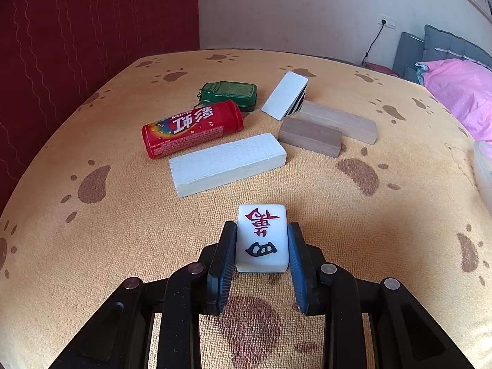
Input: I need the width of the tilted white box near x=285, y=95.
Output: approx. 1.4 in
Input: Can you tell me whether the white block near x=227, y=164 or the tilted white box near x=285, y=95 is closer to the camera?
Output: the white block
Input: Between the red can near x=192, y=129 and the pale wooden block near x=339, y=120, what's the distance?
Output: approx. 5.9 in
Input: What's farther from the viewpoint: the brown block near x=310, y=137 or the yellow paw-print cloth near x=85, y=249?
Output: the brown block
